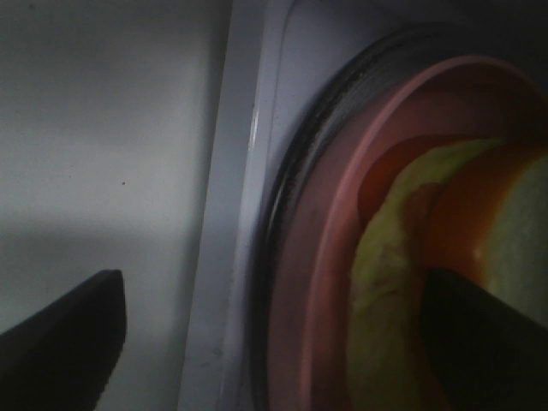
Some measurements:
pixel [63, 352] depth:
9 centimetres
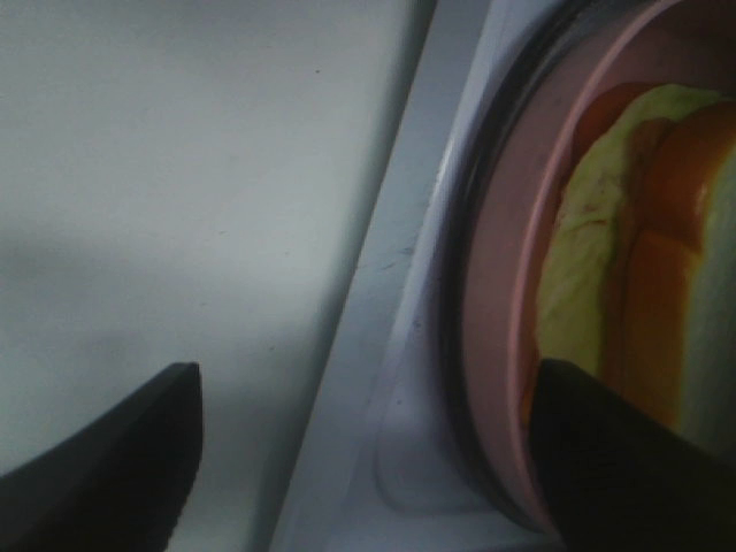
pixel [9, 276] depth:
16 centimetres
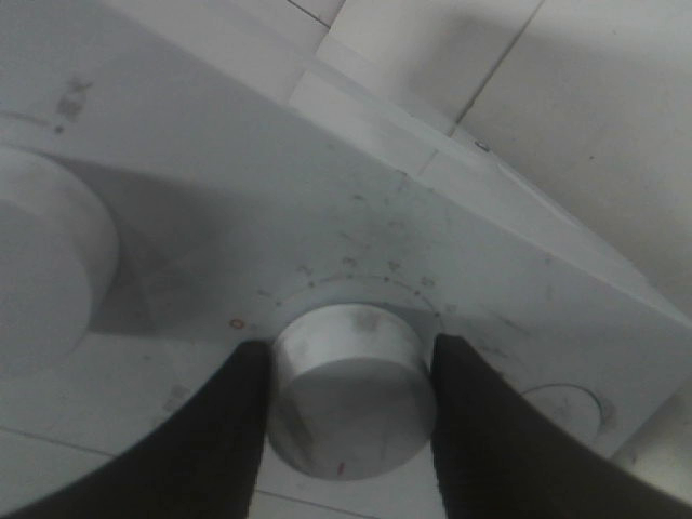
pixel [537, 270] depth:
12 centimetres
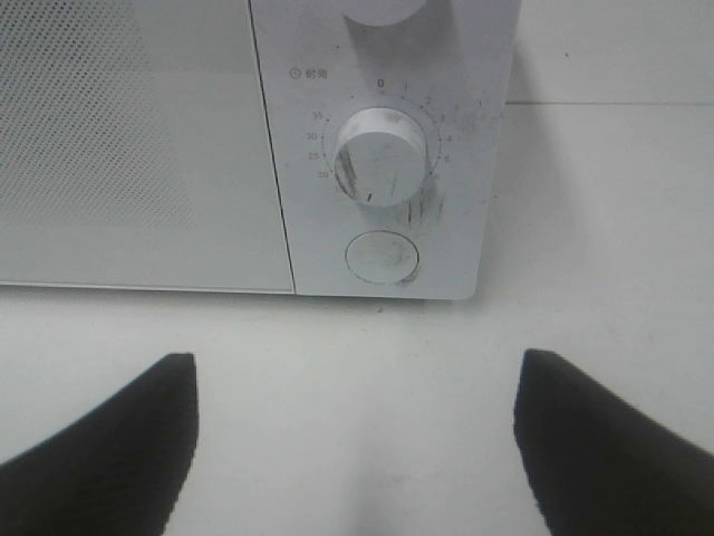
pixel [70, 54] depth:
22 centimetres
